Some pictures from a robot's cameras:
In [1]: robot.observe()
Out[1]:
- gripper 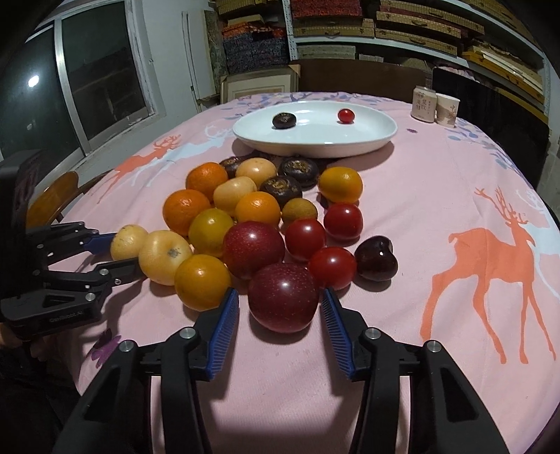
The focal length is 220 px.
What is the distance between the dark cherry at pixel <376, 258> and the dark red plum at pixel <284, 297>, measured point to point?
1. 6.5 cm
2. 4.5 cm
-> 1.
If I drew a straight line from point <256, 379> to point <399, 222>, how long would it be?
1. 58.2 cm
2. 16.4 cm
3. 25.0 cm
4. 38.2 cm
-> 2.
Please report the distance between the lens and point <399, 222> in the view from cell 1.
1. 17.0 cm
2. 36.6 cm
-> 1.
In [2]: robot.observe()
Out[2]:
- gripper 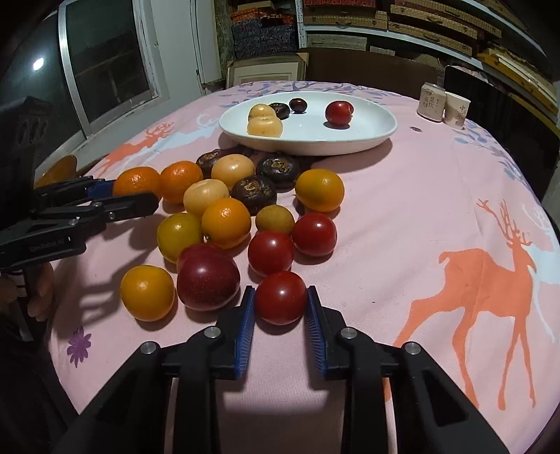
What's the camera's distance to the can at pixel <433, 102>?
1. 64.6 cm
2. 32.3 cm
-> 2.
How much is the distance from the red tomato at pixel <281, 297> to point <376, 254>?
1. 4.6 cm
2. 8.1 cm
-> 2.
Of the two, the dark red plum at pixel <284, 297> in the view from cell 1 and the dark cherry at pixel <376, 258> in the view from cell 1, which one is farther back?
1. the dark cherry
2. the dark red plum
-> 1.
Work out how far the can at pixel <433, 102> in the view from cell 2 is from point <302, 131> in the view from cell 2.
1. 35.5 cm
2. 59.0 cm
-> 1.
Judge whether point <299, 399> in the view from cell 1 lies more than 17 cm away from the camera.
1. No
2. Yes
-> 1.
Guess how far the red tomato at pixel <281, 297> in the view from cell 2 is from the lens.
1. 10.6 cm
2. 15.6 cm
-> 1.
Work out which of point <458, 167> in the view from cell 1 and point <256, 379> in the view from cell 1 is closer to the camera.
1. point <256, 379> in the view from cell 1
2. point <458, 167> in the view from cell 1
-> 1.
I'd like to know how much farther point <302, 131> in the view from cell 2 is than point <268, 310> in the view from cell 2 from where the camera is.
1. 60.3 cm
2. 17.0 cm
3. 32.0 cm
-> 2.
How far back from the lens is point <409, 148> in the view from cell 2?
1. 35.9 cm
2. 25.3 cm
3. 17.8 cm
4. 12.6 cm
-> 2.
